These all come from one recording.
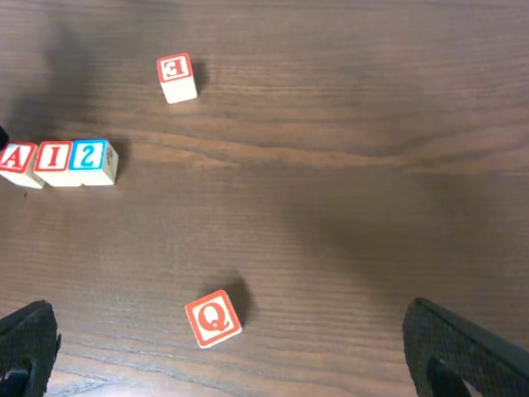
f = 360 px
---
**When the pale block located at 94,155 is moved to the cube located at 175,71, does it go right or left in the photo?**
Right

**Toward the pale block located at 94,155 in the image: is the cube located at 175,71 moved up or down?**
Down

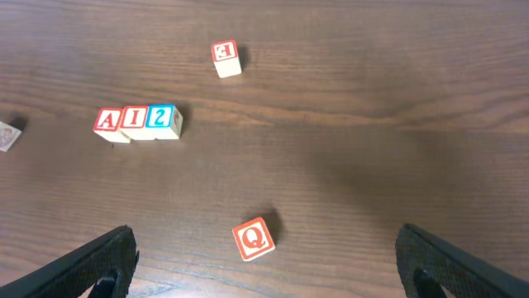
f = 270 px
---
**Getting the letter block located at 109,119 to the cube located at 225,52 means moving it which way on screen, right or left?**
Right

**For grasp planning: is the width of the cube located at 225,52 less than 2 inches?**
Yes

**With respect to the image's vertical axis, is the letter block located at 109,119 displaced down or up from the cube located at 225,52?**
Down

